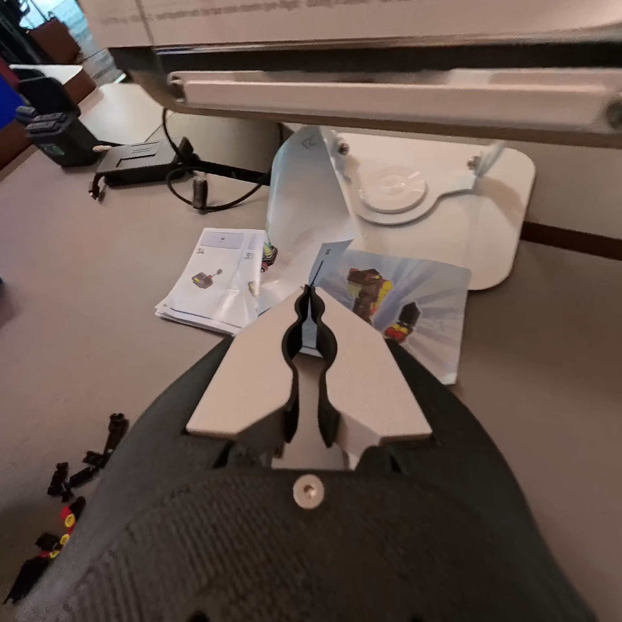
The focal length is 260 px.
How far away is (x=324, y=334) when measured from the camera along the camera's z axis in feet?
0.340

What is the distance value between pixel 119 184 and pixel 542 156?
50.9 centimetres

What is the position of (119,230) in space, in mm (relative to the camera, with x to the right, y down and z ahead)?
(-243, -102, 330)

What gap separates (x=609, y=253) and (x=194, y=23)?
30.7 cm

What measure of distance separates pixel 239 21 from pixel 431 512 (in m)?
0.186

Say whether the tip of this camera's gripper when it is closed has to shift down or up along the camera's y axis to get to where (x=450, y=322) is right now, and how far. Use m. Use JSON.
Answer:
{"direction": "down", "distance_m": 0.023}

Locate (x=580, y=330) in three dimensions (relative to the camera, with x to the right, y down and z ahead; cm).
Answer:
(18.7, 1.3, 18.1)

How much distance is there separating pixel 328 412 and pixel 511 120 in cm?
11.5

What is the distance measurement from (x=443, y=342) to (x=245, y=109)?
191 millimetres

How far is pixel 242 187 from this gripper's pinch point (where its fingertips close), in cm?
22.9

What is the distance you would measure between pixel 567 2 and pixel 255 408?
0.482 feet

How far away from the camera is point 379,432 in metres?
0.064

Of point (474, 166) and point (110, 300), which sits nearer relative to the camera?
point (474, 166)

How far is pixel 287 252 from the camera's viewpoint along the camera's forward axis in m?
0.169

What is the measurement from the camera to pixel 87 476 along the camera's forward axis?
0.202 m

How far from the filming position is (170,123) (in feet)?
1.374

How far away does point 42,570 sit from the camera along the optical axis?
181 mm

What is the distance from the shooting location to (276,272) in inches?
6.86

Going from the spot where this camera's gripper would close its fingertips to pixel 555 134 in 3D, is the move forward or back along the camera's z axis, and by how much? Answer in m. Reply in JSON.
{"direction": "back", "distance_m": 0.055}

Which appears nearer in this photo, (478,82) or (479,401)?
(478,82)

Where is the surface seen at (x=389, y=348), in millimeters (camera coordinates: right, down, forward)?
(27, 13, 90)

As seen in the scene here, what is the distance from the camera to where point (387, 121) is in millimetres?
117

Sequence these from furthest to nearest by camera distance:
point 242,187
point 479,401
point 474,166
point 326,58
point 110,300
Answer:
point 242,187
point 110,300
point 474,166
point 479,401
point 326,58

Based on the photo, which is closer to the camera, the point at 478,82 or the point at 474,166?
the point at 478,82

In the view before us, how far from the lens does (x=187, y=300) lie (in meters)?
0.242

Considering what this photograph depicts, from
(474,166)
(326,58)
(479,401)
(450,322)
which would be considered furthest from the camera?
(474,166)

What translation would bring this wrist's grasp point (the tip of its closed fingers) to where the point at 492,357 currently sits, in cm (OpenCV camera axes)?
(12.9, 4.8, 3.2)
